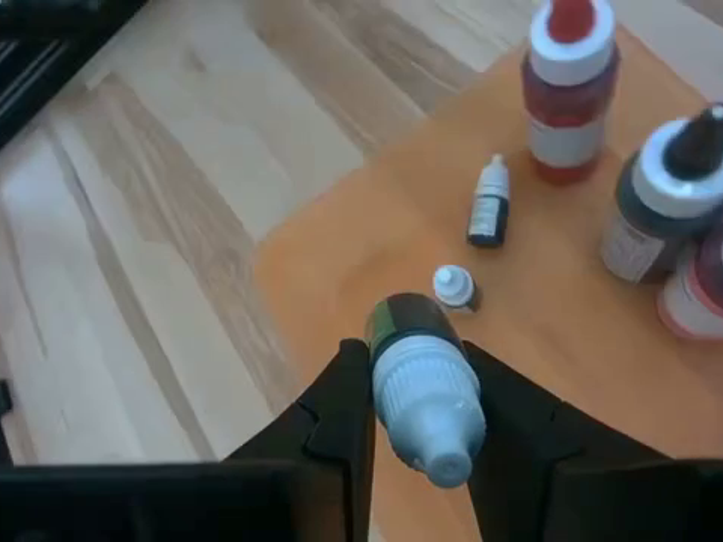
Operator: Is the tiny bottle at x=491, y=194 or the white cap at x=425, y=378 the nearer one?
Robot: The white cap.
